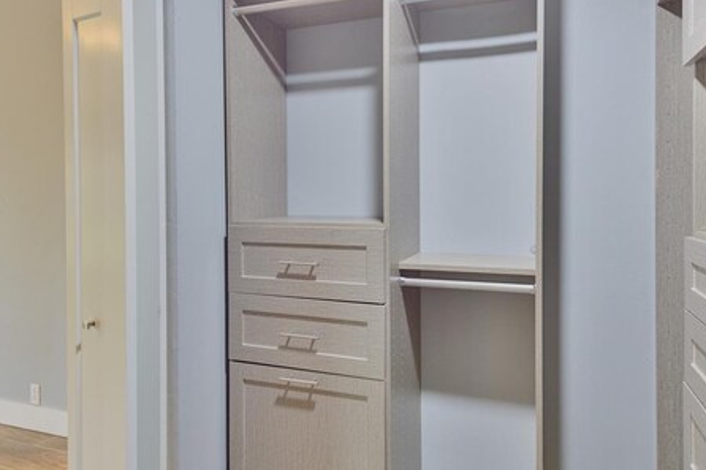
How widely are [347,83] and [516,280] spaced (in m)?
1.10

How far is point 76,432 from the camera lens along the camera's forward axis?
180 centimetres

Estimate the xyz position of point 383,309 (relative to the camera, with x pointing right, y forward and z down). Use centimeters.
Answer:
(11, 160, 25)

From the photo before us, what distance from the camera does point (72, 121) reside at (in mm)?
1693

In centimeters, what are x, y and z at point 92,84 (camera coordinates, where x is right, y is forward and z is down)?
(-87, 162, -51)

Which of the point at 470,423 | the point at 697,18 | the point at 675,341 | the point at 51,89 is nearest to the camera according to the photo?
the point at 697,18

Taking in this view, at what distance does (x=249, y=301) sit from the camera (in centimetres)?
180

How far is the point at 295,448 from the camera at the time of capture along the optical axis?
69.3 inches

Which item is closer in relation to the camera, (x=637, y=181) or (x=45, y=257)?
(x=637, y=181)

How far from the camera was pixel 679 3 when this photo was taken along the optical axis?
1521 millimetres

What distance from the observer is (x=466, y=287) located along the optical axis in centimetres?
158

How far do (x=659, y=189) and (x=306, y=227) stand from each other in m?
1.27

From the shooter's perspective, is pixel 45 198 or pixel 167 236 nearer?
pixel 167 236

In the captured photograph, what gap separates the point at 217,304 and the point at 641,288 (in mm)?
1575

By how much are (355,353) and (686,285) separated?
3.37 ft

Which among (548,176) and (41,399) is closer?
(548,176)

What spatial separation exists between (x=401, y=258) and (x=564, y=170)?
0.72 metres

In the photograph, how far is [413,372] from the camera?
1905 mm

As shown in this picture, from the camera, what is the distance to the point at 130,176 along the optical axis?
60.8 inches

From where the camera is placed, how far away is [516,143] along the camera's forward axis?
1.79 metres

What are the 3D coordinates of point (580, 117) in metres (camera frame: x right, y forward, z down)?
(0.87, 1.70, -0.45)

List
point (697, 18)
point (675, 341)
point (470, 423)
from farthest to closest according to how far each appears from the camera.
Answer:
point (470, 423) > point (675, 341) > point (697, 18)

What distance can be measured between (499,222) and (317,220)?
724mm
